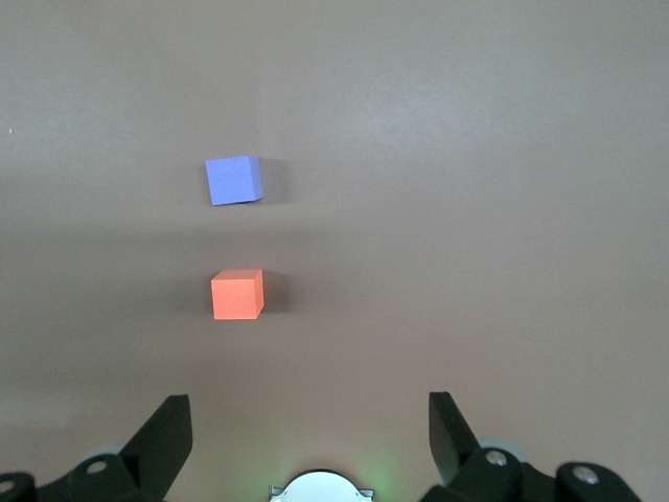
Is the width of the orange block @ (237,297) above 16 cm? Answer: no
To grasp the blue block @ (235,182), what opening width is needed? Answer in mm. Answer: about 70 mm
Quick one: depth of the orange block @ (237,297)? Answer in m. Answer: about 0.580 m
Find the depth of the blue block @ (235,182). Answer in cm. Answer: about 54.5 cm
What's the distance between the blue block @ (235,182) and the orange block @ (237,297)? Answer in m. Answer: about 0.163 m
